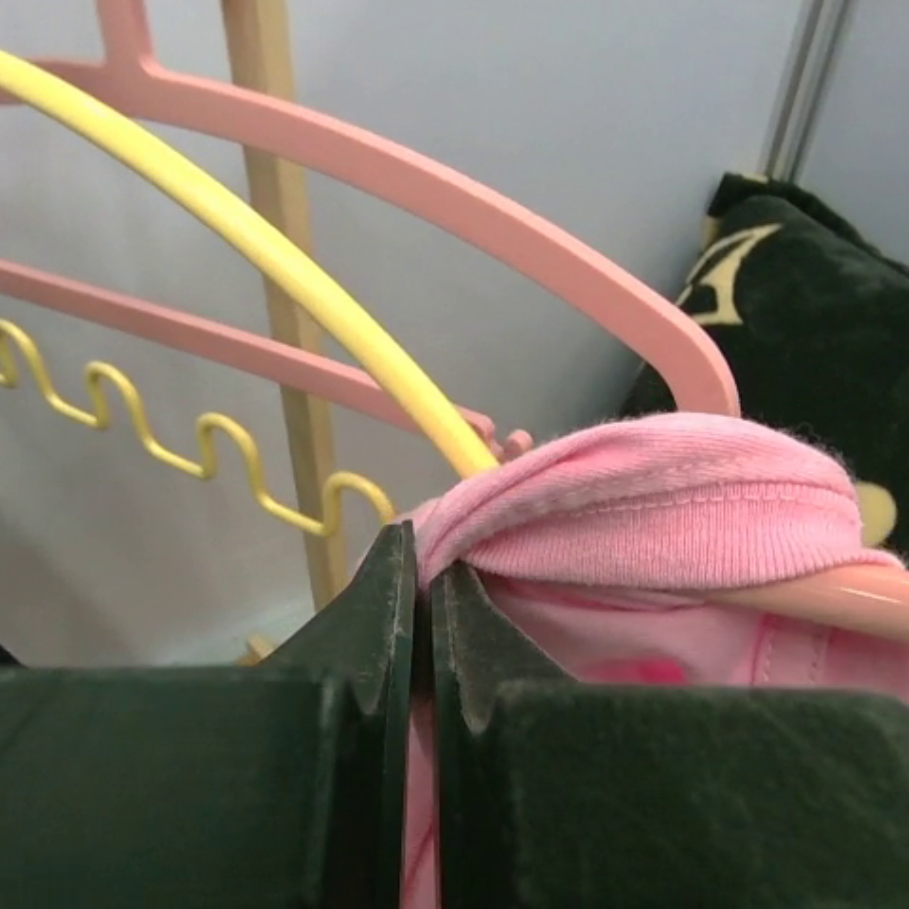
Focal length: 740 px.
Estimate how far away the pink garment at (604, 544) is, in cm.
11.4
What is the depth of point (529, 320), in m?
0.657
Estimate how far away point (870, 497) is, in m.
0.453
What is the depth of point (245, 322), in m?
0.517
